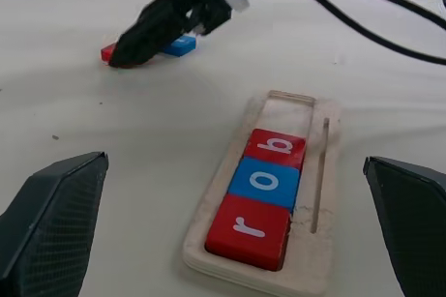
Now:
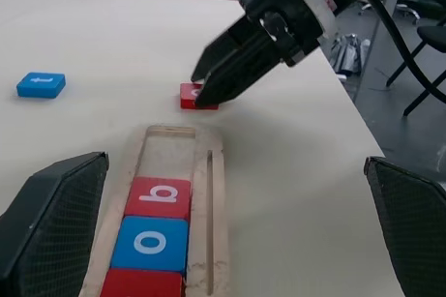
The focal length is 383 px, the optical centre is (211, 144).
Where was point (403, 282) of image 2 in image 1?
on the gripper
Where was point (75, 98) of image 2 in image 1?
[206, 60]
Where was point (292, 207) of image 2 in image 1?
hidden
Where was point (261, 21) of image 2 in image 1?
moved
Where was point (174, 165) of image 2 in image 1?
[291, 125]
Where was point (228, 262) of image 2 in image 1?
[333, 211]
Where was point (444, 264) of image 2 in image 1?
on the gripper
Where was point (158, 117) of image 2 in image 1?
[279, 84]
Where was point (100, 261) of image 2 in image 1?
[218, 188]
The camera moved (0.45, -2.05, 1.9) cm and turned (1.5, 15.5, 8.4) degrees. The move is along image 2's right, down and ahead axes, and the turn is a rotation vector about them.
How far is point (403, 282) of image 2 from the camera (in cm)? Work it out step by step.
In image 1: it moves with the camera, so can't triangulate
Depth ≈ 8.3 cm
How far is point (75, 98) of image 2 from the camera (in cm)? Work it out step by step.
In image 1: (206, 60)
Lens distortion: small
With the camera's turn undone = (206, 60) rotated by (-1.5, -15.5, -8.4) degrees = (88, 76)
Shift in y = 76 − 98 = -22 px
Pixels from centre = 76 − 144 = -68 px
Depth = (focal length × move down − pixels from centre × move ahead) ÷ shift = (383 × (-2.05) − (-68) × 1.9) ÷ (-22) = (-785.15 − (-129.2)) ÷ (-22) = -655.95 ÷ (-22) = 29.8 cm
